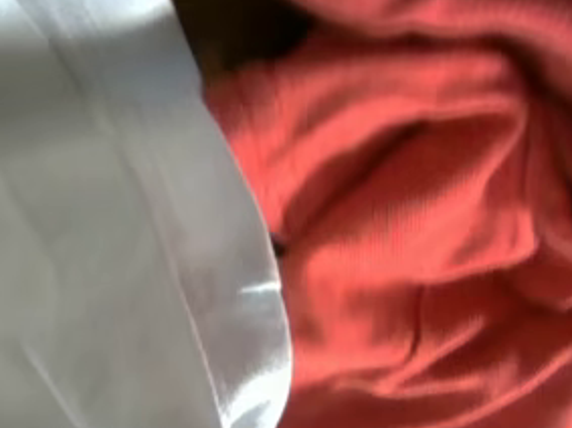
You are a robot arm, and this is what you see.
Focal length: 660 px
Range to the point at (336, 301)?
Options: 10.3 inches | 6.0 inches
6.0 inches
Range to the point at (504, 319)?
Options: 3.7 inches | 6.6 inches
6.6 inches
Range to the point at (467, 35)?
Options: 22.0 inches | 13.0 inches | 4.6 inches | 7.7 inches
4.6 inches
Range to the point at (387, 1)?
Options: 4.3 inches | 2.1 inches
4.3 inches
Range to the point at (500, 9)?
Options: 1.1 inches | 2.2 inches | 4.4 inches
4.4 inches
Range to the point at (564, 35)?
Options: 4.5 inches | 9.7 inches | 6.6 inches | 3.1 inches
4.5 inches
